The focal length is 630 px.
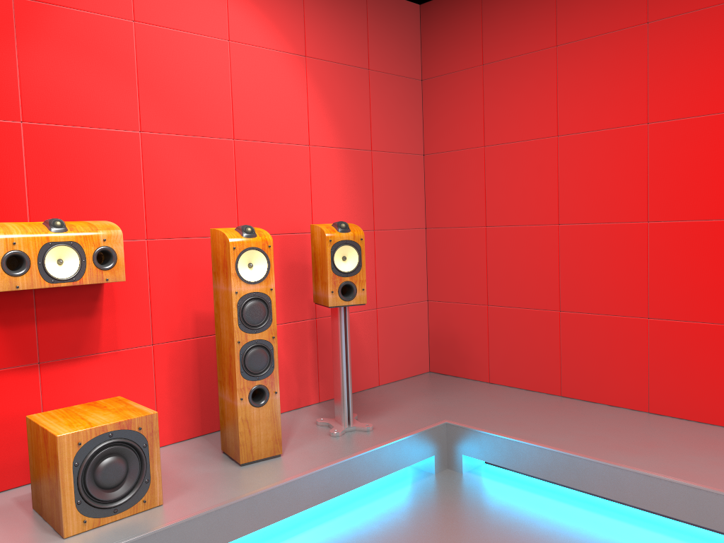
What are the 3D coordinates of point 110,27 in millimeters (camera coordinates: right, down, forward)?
(-1121, -1090, 2798)

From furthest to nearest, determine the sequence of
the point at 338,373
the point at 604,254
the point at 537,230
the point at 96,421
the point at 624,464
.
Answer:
the point at 537,230 > the point at 604,254 > the point at 338,373 > the point at 624,464 > the point at 96,421

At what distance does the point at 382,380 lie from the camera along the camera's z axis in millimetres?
4058

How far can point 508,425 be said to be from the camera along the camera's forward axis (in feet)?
10.4

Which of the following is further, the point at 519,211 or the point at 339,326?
the point at 519,211

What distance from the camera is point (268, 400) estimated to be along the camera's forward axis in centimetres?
279

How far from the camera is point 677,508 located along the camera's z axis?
8.00ft

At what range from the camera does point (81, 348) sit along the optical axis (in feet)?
9.02

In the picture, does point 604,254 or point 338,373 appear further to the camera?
point 604,254

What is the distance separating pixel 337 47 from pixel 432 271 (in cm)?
158

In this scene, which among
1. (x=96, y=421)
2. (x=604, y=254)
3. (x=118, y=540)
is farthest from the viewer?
(x=604, y=254)

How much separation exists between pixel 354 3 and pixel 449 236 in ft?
5.15

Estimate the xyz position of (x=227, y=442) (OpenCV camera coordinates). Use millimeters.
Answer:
(-612, 779, 2849)

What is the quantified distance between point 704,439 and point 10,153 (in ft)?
10.7

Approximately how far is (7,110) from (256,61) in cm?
127

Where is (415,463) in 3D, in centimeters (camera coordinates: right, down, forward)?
(26, 95, 310)

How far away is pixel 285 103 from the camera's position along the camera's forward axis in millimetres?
3466

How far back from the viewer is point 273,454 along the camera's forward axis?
9.24ft

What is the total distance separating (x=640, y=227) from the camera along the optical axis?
3250 mm

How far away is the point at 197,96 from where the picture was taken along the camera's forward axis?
3.10 meters

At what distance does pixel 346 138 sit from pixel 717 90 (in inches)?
77.0

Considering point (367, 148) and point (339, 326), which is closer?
point (339, 326)

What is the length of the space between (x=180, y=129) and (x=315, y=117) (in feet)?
2.83
